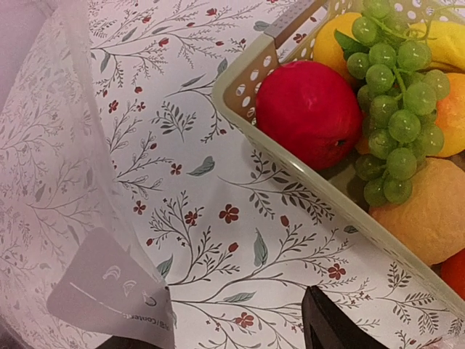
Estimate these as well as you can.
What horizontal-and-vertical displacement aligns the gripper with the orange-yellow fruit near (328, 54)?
7.4 centimeters to the right / 9.9 centimeters up
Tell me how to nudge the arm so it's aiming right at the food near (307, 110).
4.4 centimeters to the right / 6.1 centimeters up
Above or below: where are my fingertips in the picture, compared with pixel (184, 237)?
below
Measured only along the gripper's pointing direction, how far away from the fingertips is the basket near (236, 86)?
10.0 centimeters
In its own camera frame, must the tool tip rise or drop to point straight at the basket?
up
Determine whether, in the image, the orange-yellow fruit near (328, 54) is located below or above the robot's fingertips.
above
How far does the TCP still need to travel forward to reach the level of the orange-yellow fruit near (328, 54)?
13.0 centimeters
